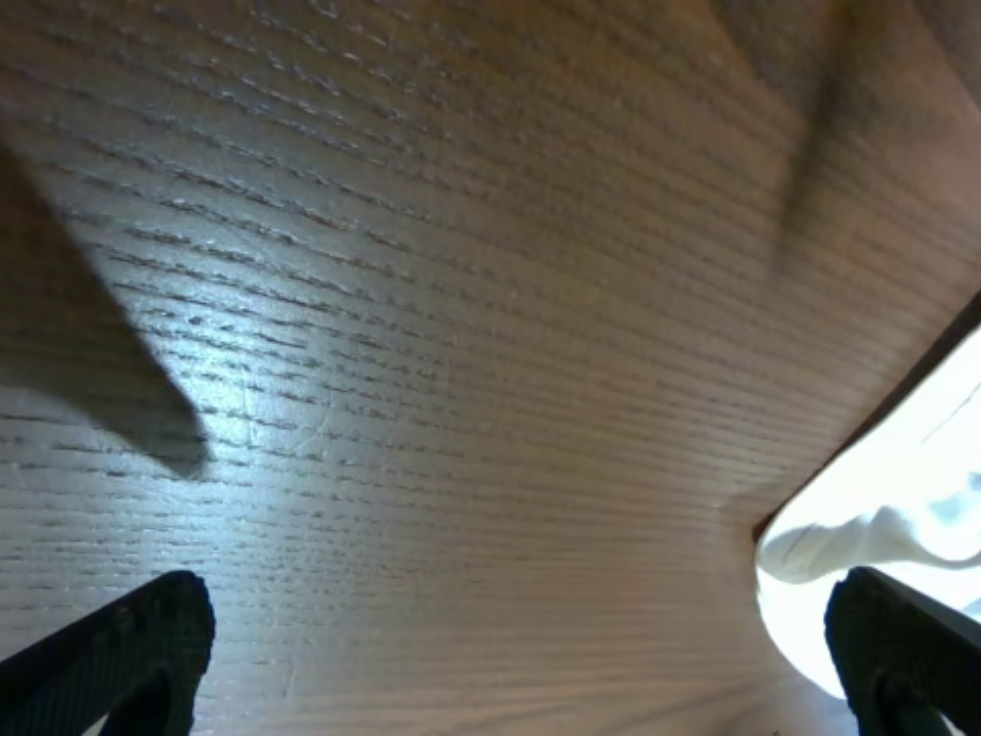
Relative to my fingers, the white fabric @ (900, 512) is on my right.
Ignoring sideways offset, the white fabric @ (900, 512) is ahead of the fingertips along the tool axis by 7.5 centimetres.
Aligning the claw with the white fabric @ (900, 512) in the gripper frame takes 10.4 centimetres right and 4.3 centimetres down.
